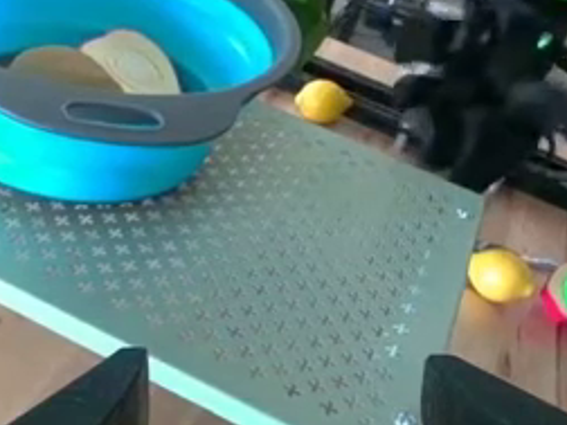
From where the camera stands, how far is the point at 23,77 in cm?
25.9

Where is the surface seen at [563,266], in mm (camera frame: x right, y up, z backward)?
(237, -47, -641)

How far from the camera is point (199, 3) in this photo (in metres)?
0.41

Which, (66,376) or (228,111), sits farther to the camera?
(66,376)

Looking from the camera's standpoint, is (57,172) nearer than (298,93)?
Yes

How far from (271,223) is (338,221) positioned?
0.129 feet

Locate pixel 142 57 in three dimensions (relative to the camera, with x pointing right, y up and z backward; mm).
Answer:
(-71, 77, -366)

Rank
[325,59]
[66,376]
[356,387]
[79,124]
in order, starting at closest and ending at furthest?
1. [79,124]
2. [356,387]
3. [66,376]
4. [325,59]

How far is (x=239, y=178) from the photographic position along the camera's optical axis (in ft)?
1.30

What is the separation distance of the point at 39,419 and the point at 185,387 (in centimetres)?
21.0

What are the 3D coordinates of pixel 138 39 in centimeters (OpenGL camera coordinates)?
(-7.5, 8.8, -37.6)

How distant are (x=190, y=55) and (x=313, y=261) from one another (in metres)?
0.14

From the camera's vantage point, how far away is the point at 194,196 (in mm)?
370

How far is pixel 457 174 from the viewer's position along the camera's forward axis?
547 millimetres

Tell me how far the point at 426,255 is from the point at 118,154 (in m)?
0.17

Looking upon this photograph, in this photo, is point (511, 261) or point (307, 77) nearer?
point (511, 261)

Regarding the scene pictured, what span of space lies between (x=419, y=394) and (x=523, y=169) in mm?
528

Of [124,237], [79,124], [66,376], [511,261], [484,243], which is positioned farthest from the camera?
[484,243]

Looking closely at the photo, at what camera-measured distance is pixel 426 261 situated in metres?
0.38

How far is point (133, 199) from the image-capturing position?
35.1 cm

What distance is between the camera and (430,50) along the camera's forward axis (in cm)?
52.2

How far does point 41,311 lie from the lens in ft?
0.95

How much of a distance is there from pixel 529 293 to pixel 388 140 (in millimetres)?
243
